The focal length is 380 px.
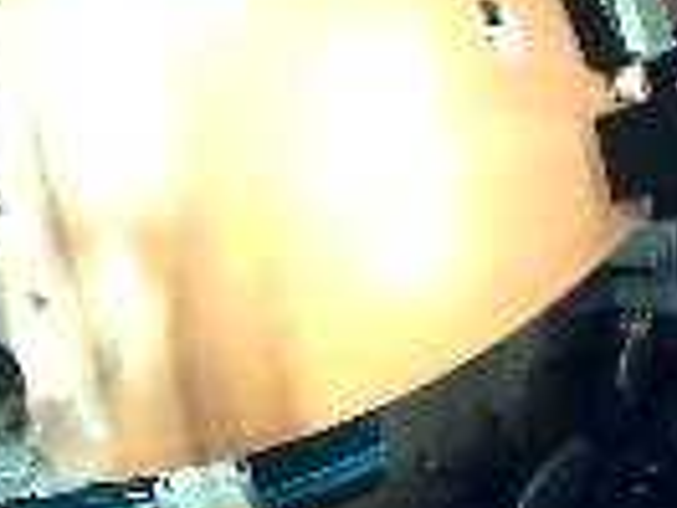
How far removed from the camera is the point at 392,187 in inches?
25.34

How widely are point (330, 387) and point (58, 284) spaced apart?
407 millimetres

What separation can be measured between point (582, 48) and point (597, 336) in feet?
6.47

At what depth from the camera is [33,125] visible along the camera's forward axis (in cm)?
37.1

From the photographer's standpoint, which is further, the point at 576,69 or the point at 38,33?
the point at 576,69

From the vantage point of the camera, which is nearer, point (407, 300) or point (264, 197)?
point (264, 197)

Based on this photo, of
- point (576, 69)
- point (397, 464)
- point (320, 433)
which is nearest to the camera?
point (320, 433)

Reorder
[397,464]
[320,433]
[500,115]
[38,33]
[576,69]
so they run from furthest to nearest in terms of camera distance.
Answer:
[397,464] > [576,69] > [500,115] > [320,433] > [38,33]

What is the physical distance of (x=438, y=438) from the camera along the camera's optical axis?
177.7 centimetres

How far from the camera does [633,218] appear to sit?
118.7 centimetres

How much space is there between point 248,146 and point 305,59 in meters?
0.18

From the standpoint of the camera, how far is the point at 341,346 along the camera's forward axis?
0.60 m

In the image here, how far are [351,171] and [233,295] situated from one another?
261 mm

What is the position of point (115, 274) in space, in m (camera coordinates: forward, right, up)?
(0.439, -0.274, -0.040)

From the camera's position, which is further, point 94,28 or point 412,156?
point 412,156

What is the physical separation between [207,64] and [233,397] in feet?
1.55

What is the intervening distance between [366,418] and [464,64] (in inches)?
28.82

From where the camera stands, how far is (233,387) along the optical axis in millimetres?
519

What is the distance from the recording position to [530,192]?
2.792 ft

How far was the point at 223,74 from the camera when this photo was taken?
493mm

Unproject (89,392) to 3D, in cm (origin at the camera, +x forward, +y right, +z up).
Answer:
(28.9, -20.2, -13.2)

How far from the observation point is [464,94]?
745 mm

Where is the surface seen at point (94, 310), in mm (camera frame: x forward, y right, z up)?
(429, -294, -88)
